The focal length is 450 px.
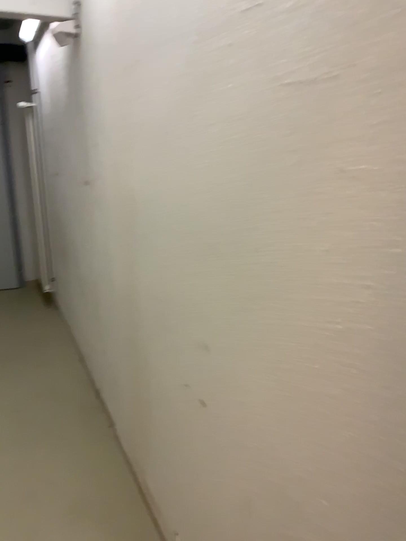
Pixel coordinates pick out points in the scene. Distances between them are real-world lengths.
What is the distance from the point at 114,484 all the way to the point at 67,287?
182 cm

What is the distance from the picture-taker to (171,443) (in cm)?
156

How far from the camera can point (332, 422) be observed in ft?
2.45

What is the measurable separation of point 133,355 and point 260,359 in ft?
3.38

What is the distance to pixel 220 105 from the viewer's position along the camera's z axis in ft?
3.22

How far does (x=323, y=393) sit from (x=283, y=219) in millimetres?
310

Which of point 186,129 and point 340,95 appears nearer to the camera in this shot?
point 340,95

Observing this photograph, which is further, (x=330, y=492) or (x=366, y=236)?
(x=330, y=492)

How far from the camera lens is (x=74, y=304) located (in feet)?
10.9

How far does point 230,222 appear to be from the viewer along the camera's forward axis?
100cm

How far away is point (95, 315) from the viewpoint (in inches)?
99.7

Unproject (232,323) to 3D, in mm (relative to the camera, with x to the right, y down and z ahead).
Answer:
(71, 137, 1045)

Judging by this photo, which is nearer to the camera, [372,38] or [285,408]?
[372,38]

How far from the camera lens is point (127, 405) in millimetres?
2088

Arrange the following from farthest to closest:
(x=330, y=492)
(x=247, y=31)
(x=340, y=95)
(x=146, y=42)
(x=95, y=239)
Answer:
(x=95, y=239), (x=146, y=42), (x=247, y=31), (x=330, y=492), (x=340, y=95)

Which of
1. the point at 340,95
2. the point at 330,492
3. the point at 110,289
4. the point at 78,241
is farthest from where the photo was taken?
the point at 78,241

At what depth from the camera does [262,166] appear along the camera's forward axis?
2.82 feet

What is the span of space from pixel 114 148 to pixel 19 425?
170 centimetres

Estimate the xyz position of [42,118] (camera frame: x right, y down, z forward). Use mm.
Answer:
(-1228, -1124, 3451)

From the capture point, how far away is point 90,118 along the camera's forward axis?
6.97ft

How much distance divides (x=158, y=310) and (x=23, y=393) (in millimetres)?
1826

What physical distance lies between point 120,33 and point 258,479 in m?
1.47

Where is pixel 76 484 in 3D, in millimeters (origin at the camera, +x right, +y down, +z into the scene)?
(-586, 1021, 2090)
